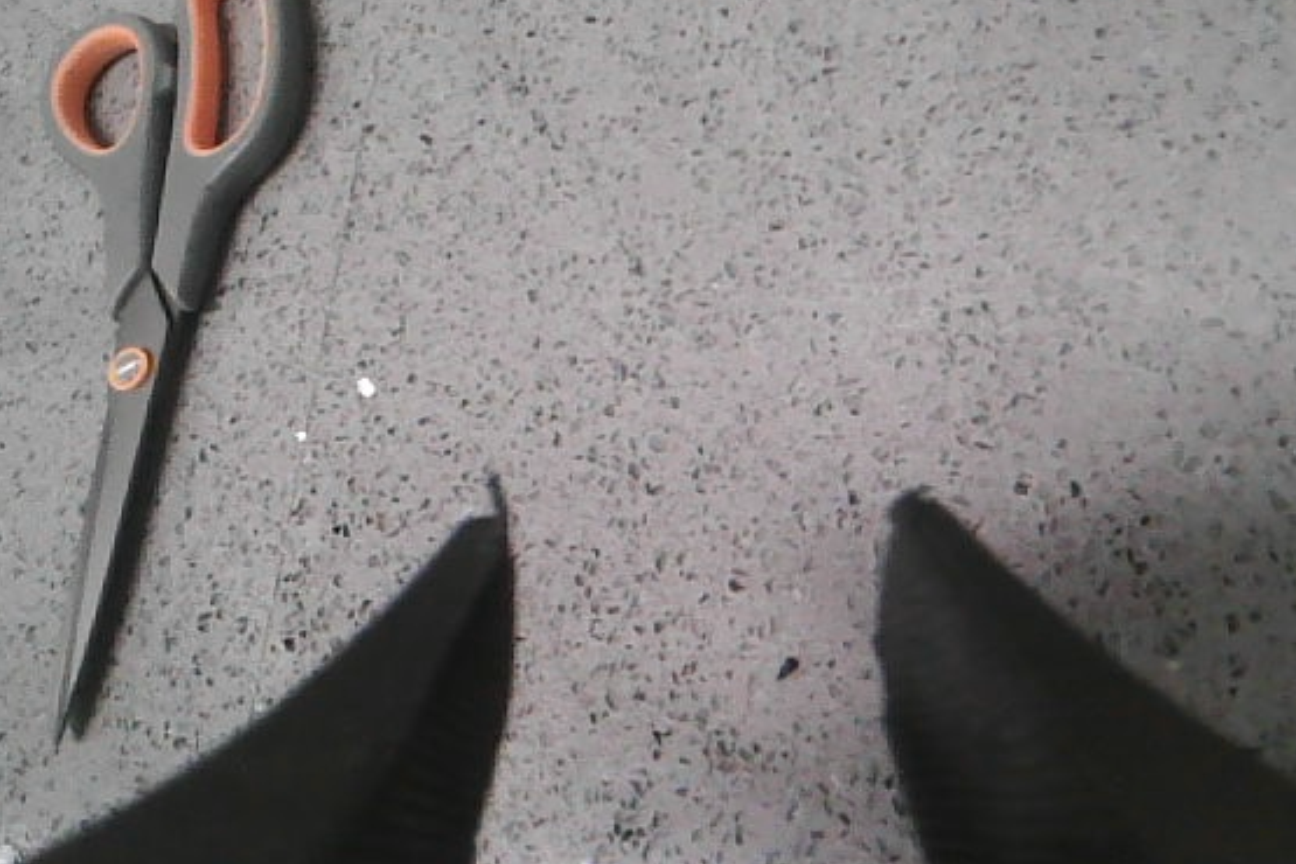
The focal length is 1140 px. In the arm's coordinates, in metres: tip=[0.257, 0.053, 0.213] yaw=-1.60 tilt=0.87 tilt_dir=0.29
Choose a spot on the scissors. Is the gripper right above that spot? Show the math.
Scissors: at (176, 176)
Spot straight below the gripper: (912, 690)
Error right in the image: about -0.168 m
Error up in the image: about 0.131 m
Image right, in the arm's axes = (cos(yaw), sin(yaw)) = (cos(-1.60), sin(-1.60)) = (-0.029, -1.000)
Image up, in the arm's axes = (-sin(yaw), cos(yaw)) = (1.000, -0.029)
Move = error right * image right + error up * image up = -0.168 * (-0.029, -1.000) + 0.131 * (1.000, -0.029) = (0.136, 0.164) m
New position = tip + move = (0.257, 0.053) + (0.136, 0.164) = (0.393, 0.217) m
Length of the move = sqrt(0.136^2 + 0.164^2) = 0.213 m
Lined up (within 0.02 m)? 0.213 >= 0.02, so no
